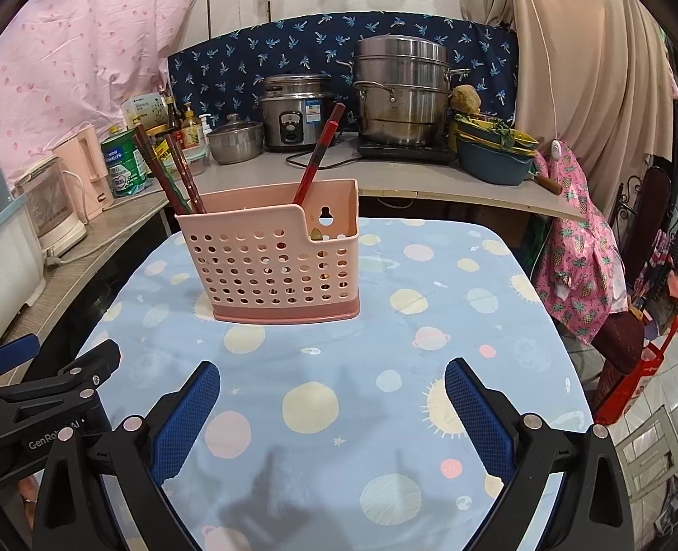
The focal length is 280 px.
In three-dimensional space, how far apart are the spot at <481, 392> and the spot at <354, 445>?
16.8 cm.
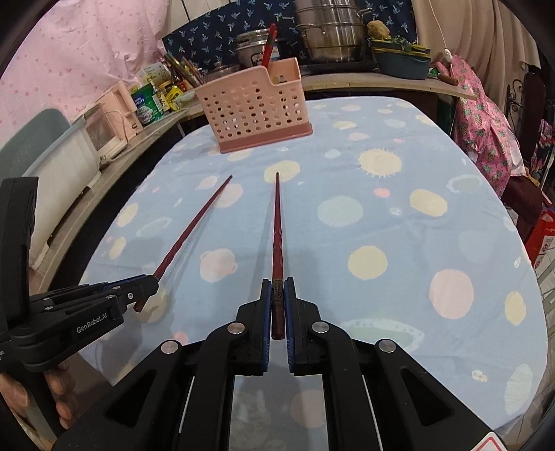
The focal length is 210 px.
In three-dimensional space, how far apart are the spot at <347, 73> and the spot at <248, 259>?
81.6 cm.
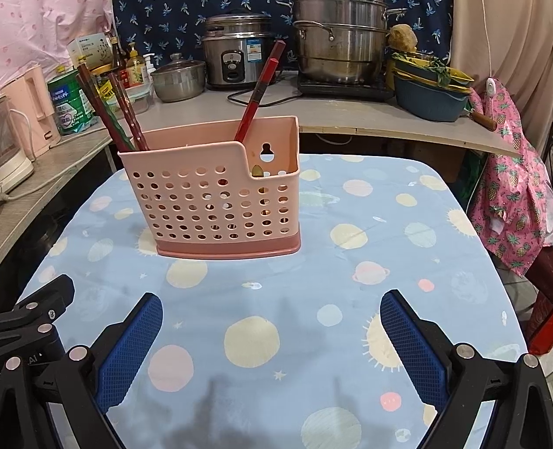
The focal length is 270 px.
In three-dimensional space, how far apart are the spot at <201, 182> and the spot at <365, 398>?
25.1 cm.
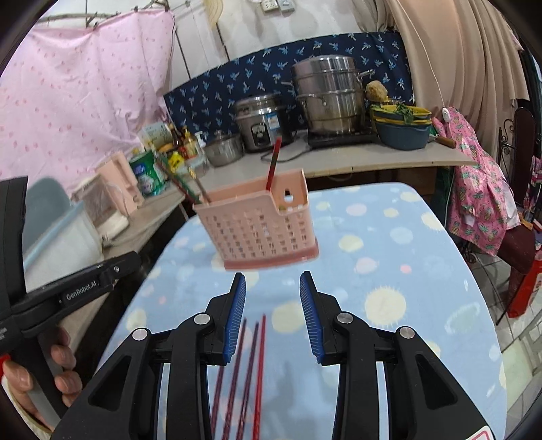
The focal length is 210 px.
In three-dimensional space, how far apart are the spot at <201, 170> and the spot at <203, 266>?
56.5 cm.
